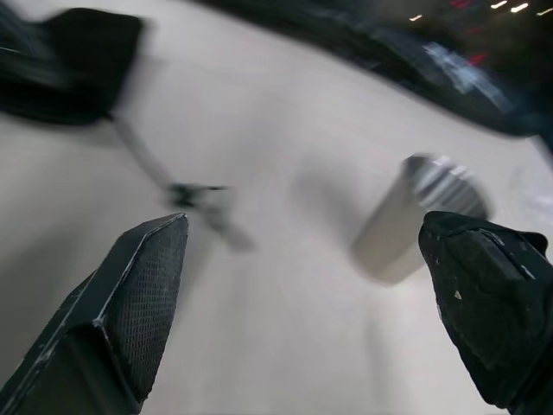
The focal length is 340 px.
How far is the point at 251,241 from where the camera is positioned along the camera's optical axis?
22.5cm

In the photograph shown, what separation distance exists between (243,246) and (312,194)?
0.089m

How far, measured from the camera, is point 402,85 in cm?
52.1

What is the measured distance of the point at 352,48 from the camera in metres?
0.502

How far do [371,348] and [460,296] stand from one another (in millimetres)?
132

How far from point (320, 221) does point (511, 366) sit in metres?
0.201

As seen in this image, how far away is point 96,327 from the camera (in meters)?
0.055

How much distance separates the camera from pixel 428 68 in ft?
1.731

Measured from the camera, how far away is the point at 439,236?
0.288ft

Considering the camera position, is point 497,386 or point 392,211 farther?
point 392,211

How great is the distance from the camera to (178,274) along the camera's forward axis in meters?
0.093

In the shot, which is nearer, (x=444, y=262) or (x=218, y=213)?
(x=444, y=262)

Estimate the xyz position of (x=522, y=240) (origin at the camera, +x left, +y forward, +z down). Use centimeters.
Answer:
(-5.3, 7.2, 0.7)

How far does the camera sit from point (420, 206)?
0.206 meters

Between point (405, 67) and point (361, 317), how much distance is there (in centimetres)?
43.0

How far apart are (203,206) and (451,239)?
0.565 ft

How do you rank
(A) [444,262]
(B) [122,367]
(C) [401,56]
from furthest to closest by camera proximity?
(C) [401,56] → (A) [444,262] → (B) [122,367]

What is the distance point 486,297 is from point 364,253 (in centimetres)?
17.7

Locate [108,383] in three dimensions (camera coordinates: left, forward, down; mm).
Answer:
(29, 60, 32)

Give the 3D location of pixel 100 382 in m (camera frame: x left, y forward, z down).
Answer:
(0.030, 0.059, 0.031)

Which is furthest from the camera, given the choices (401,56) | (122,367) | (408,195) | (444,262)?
(401,56)

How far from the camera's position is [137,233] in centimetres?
7.6
